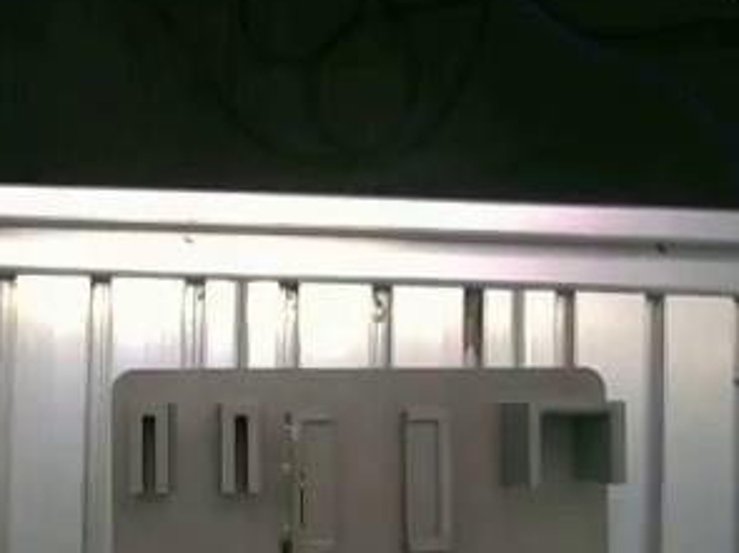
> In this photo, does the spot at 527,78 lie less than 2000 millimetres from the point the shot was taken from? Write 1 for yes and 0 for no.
1
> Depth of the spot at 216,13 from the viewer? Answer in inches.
50.5 inches
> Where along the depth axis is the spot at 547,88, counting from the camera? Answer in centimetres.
134.3 centimetres
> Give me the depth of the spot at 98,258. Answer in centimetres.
41.2 centimetres
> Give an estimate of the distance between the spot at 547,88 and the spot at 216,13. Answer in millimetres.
434 millimetres
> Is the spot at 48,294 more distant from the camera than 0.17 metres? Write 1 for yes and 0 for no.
1
